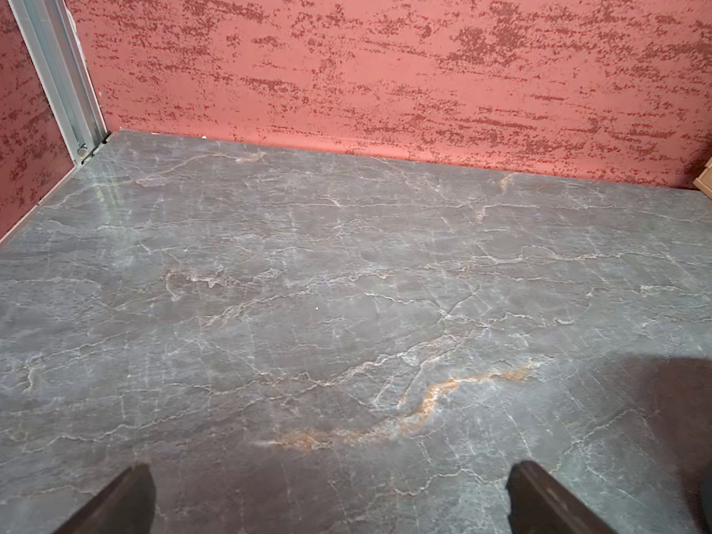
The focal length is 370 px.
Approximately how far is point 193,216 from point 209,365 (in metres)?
0.142

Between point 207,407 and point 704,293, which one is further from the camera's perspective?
point 704,293

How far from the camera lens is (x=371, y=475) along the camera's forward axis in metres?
0.183

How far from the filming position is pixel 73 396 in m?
0.186

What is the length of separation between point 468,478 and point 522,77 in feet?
1.222

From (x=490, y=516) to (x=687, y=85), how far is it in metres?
0.461

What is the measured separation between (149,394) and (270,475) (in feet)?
0.263

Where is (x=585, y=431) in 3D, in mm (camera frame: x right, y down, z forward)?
(128, 88, 217)

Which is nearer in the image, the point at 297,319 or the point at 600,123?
the point at 297,319

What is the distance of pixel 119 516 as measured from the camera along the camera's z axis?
0.076 meters

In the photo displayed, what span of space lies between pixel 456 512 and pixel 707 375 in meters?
0.206

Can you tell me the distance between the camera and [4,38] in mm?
310

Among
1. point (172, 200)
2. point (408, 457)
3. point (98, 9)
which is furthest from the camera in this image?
point (98, 9)

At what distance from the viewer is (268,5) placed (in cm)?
35.2

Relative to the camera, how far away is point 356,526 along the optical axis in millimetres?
167

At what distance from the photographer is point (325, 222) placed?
32.1 centimetres

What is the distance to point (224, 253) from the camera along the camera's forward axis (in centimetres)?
27.8

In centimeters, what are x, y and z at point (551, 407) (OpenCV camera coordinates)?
(11.4, 7.8, 22.6)

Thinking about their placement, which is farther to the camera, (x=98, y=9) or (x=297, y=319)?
(x=98, y=9)

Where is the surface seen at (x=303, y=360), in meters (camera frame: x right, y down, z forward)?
(-0.033, 0.054, 0.223)

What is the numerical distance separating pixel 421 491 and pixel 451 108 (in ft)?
1.196

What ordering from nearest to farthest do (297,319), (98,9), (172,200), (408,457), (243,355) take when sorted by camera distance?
1. (408,457)
2. (243,355)
3. (297,319)
4. (172,200)
5. (98,9)

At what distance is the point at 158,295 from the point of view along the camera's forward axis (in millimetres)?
241
